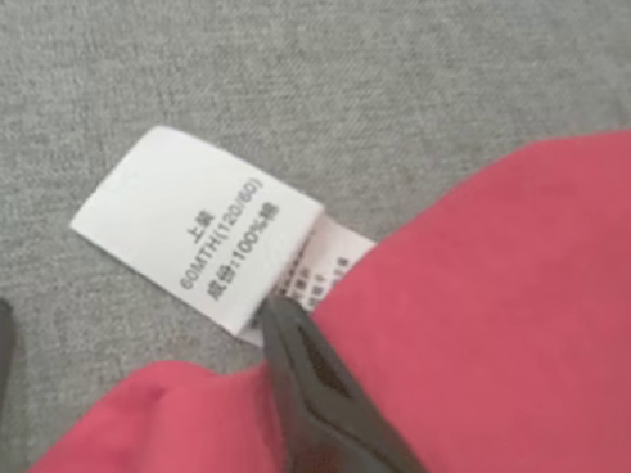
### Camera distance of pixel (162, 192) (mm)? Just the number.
104

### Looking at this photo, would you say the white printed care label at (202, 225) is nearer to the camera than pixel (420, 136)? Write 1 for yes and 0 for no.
1

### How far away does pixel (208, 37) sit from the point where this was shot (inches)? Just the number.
4.9

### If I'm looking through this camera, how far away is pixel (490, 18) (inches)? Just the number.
5.9

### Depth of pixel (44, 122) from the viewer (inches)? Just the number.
4.1

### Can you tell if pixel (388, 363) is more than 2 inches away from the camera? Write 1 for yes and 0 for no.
1

